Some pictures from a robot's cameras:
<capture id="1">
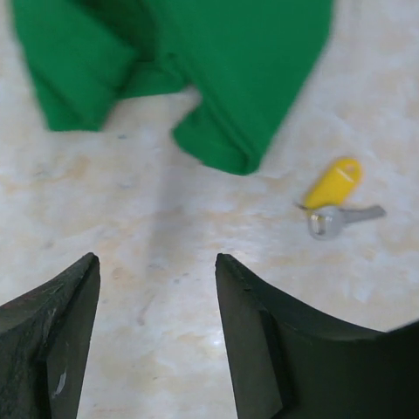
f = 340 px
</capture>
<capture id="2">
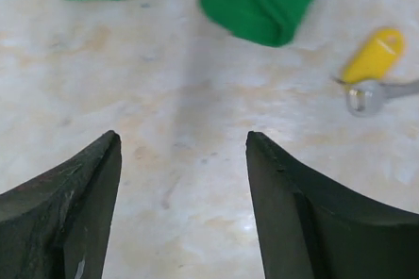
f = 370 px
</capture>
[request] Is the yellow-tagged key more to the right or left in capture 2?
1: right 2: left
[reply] 1
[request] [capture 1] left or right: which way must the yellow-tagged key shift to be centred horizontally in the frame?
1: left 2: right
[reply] 1
